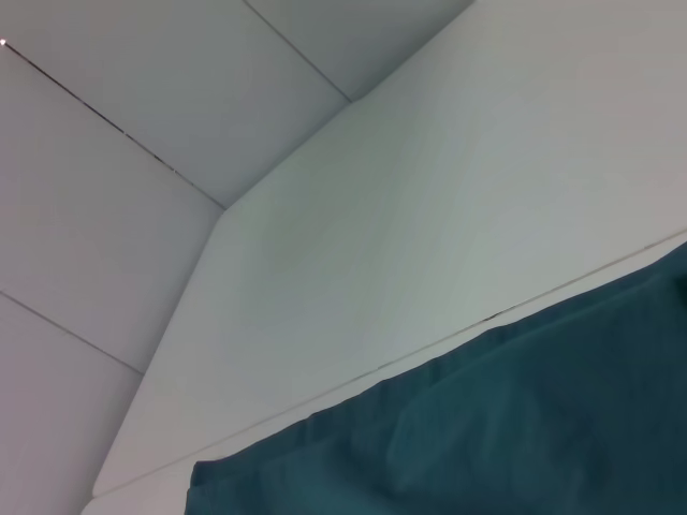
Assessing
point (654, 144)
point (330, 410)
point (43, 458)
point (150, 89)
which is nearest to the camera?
point (654, 144)

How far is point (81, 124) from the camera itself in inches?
43.23

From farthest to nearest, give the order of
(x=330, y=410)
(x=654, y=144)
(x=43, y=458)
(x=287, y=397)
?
1. (x=43, y=458)
2. (x=287, y=397)
3. (x=330, y=410)
4. (x=654, y=144)

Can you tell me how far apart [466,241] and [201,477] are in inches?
13.88

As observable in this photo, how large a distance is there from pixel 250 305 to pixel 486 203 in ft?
1.321

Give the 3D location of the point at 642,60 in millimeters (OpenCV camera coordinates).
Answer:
(223, -153, 501)

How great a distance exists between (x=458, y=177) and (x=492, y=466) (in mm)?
310

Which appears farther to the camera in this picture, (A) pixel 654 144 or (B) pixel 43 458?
(B) pixel 43 458

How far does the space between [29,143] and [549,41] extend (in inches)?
31.57

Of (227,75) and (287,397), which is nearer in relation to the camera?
(287,397)

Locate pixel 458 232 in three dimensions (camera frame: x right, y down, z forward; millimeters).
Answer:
(94, -24, 558)

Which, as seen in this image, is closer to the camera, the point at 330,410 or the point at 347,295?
the point at 330,410

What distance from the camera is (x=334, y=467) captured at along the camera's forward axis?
0.497 meters

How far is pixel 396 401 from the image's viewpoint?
1.593 feet

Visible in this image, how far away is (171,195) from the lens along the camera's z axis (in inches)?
46.76

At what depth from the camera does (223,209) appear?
1260 millimetres

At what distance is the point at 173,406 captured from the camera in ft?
2.789

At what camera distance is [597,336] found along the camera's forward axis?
1.227 ft

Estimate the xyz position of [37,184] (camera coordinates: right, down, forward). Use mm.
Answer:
(-489, -120, 1027)

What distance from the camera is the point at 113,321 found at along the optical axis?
3.460 ft

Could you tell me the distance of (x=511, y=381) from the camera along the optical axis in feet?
1.330

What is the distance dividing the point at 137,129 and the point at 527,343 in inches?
35.48

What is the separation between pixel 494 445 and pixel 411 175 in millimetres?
374
